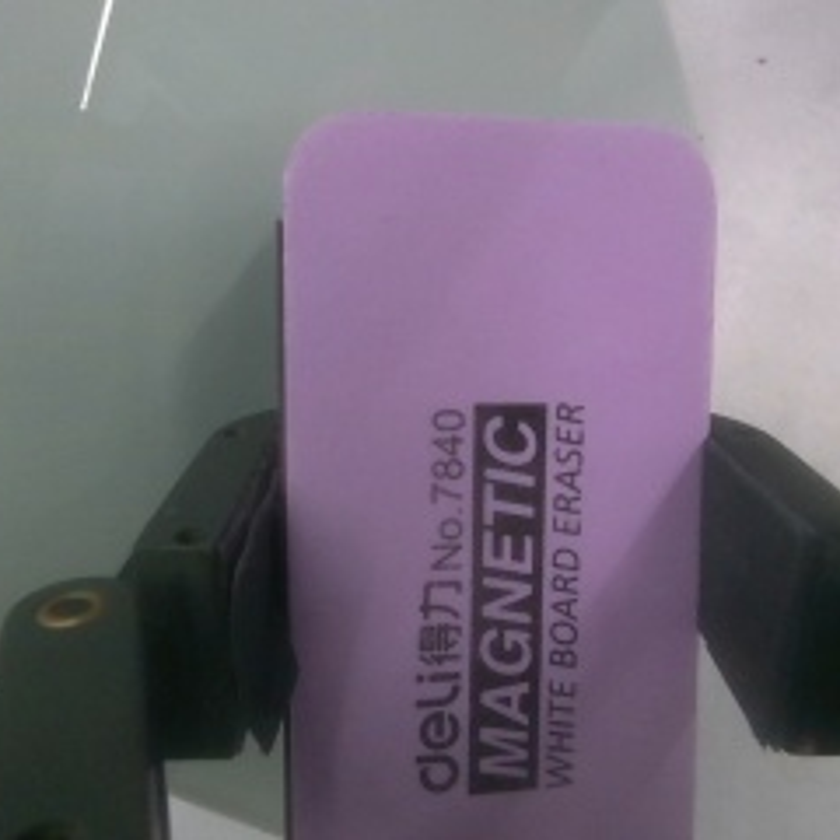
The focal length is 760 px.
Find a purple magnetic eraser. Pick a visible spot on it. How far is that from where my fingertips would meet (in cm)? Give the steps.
Where the fingertips would meet: at (474, 470), depth ≈ 11.4 cm
Purple magnetic eraser: at (498, 239), depth ≈ 8.1 cm
Ahead = object depth − fingertip depth = 8.1 − 11.4 = -3.3 cm
Right of the fingertips ≈ 0.0 cm
Down from the fingertips ≈ -2.7 cm
Distance = √(ahead² + right² + down²) = √((-3.3)² + 0.0² + (-2.7)²) = 4.3 cm
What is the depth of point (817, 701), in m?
0.071
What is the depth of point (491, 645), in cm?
7.8
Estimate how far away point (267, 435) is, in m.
0.091
